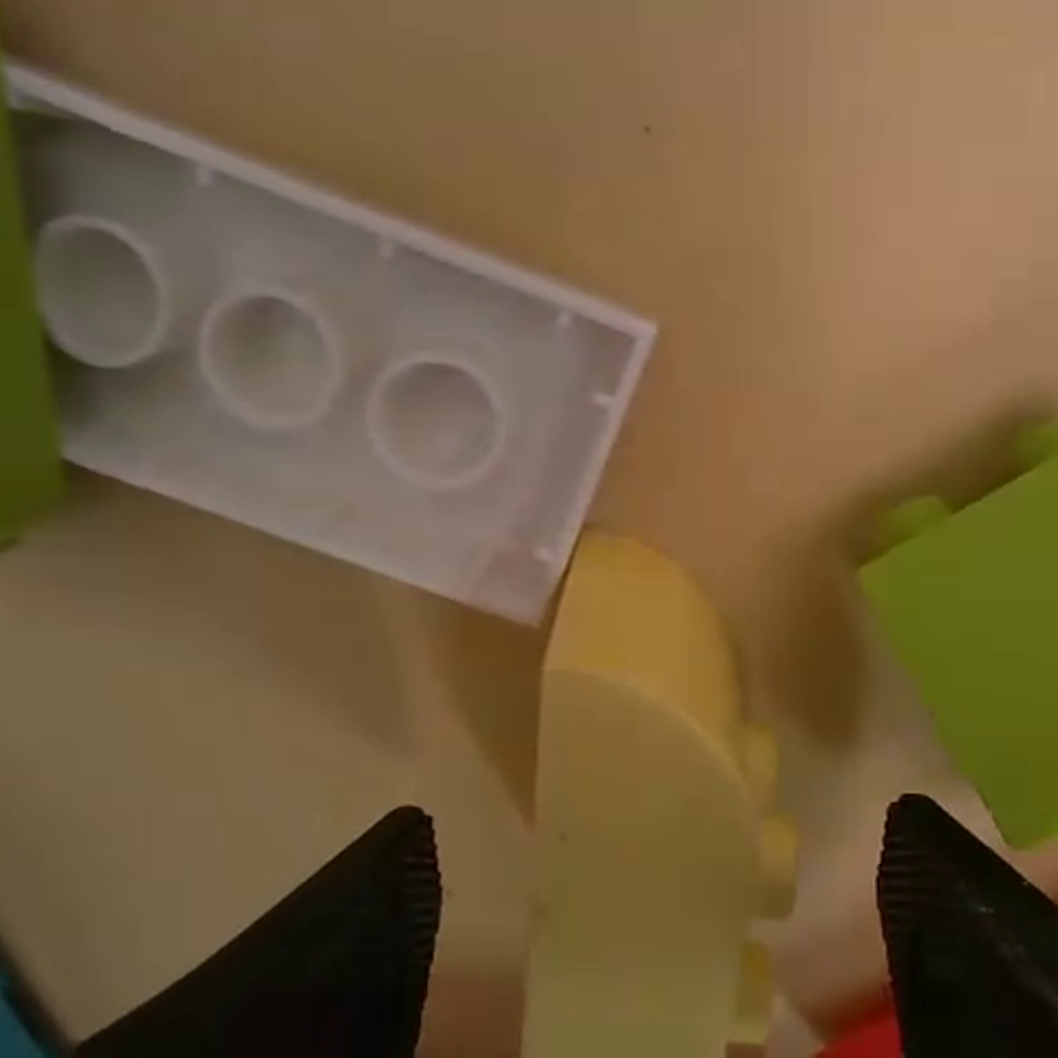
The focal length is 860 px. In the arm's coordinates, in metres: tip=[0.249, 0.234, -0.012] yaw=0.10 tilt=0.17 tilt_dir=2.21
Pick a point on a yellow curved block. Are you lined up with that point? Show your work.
Yellow curved block: pixel (642, 880)
Spot straight below the gripper: (662, 849)
Gap right in the image ≈ -0.001 m
Gap up in the image ≈ 0.010 m, ignoring height (the point only appears below the landing spot because of the viewpoint)
Image right, in the arm's axes = (cos(yaw), sin(yaw)) = (cos(0.10), sin(0.10)) = (0.995, 0.100)
Image up, in the arm's axes = (-sin(yaw), cos(yaw)) = (-0.100, 0.995)
Move = gap right × image right + gap up × image up = -0.001 × (0.995, 0.100) + 0.010 × (-0.100, 0.995) = (-0.002, 0.010) m
Target = tip + move = (0.249, 0.234) + (-0.002, 0.010) = (0.247, 0.244) m
Distance to move = √((-0.002)² + 0.010²) = 0.010 m
Lined up (within 0.02 m)? 0.010 < 0.02, so yes
